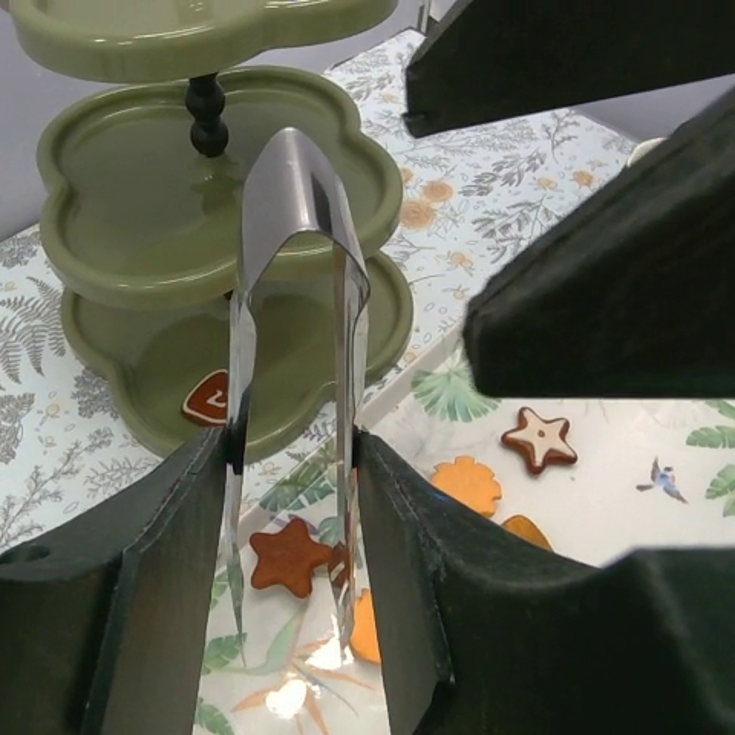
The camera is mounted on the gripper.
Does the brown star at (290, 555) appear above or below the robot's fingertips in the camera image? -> below
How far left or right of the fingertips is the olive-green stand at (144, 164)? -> left: 10.0 centimetres
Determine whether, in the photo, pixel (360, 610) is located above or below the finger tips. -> below
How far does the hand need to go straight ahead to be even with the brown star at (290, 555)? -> 6.5 centimetres
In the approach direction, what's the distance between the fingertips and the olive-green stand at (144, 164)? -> 27.1 centimetres
